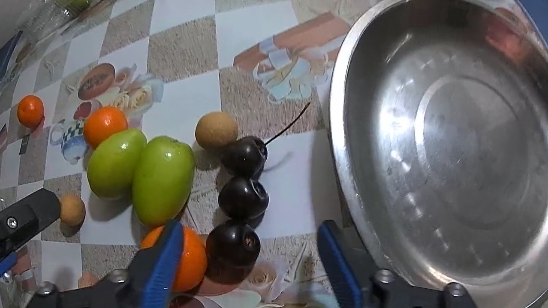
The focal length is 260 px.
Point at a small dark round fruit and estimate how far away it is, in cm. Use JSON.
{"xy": [243, 198], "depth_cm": 13.6}
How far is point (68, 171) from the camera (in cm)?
20.2
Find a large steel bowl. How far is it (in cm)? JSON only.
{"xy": [460, 151], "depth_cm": 13.3}
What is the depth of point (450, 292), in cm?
5.8
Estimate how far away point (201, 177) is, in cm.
17.0
